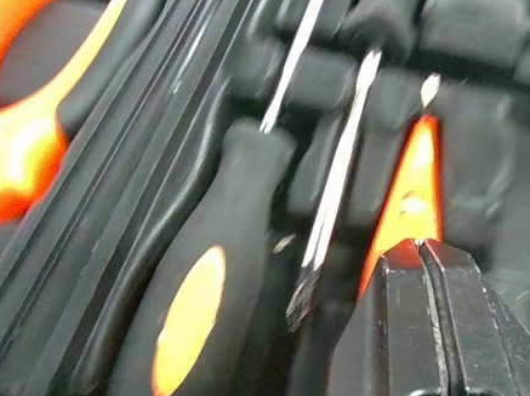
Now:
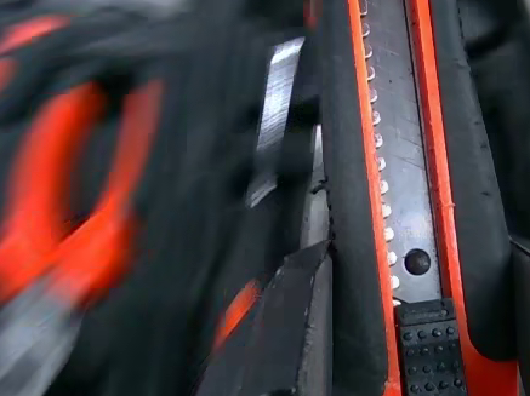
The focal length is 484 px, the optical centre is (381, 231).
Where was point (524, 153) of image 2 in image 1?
out of view
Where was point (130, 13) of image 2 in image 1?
out of view
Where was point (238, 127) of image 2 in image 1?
[265, 42]
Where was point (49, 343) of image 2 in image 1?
out of view
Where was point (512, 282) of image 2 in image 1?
on the gripper
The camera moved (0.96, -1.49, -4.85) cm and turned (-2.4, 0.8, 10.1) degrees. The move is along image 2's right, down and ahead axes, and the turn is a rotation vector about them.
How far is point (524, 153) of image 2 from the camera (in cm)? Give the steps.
In image 1: out of view, so can't triangulate
Depth by eye: about 19.1 cm
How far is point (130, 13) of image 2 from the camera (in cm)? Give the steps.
In image 1: out of view, so can't triangulate
Depth by eye: about 21.2 cm
